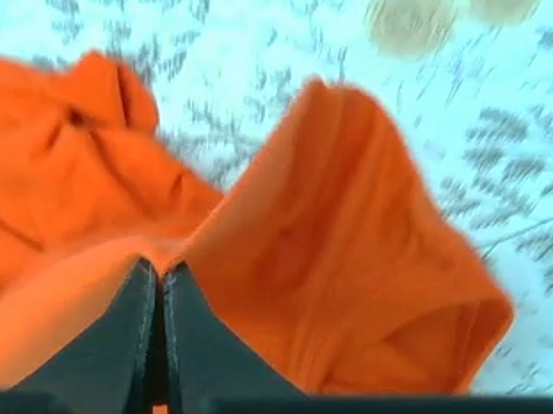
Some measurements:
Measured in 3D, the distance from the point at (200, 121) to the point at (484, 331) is 16cm.
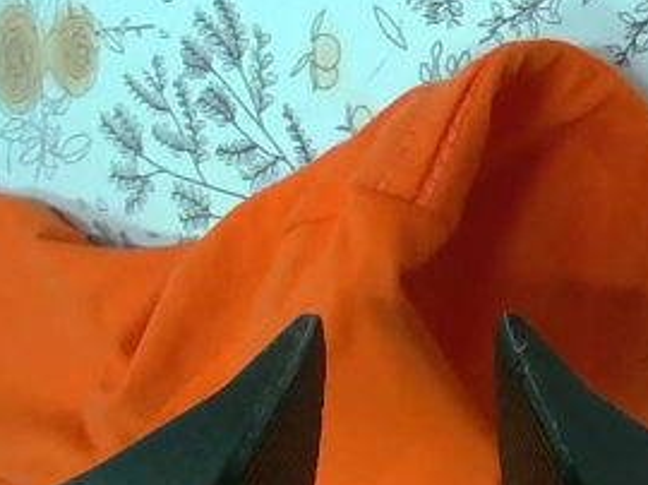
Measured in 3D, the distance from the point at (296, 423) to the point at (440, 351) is 7cm.
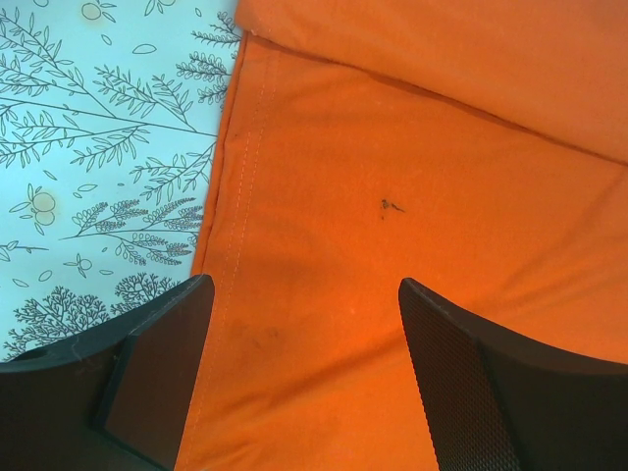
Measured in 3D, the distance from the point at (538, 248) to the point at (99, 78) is 27cm.
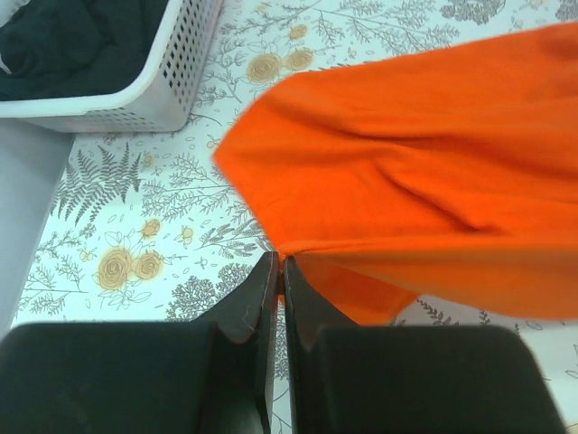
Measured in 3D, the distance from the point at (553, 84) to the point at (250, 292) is 30cm.
